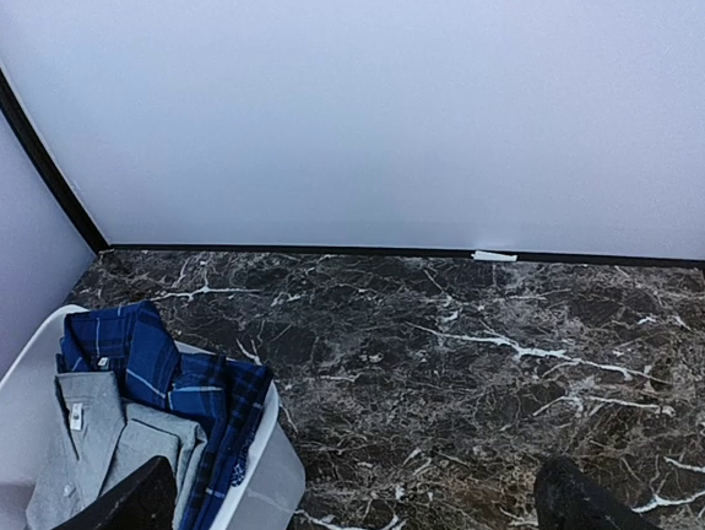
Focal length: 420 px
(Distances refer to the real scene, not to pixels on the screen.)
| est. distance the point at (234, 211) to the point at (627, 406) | 623 millimeters. |
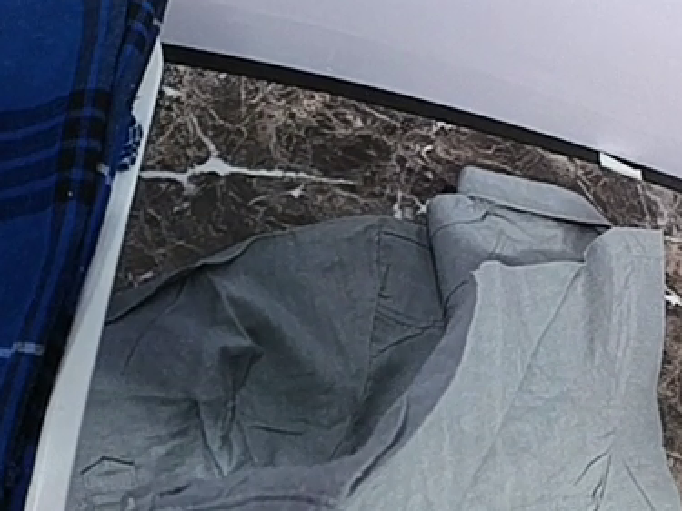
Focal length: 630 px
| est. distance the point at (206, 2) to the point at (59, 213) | 312 millimeters. |
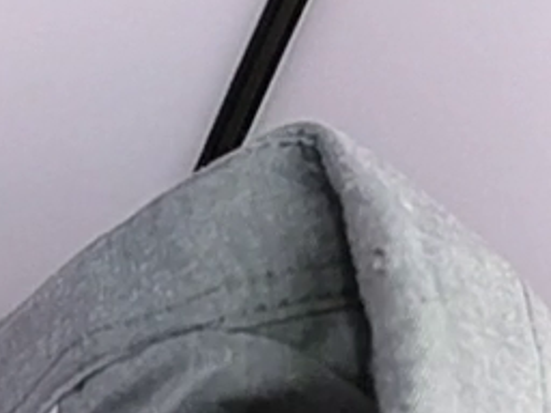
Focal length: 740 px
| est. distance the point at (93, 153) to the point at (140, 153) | 69 millimeters. |
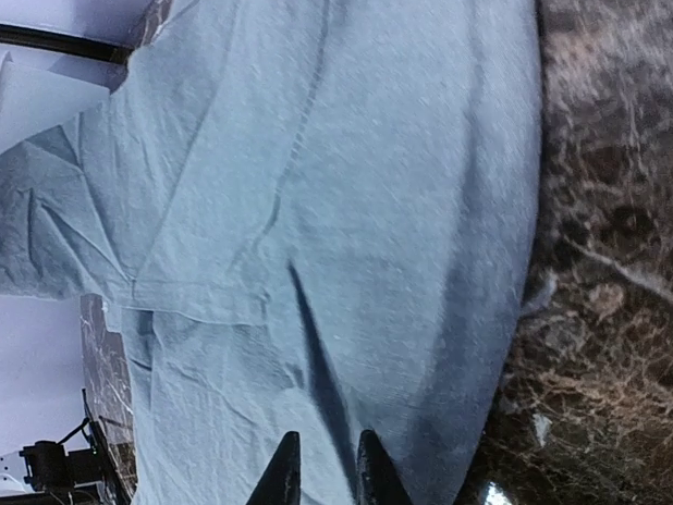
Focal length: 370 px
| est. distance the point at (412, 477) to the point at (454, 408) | 27 millimeters. |
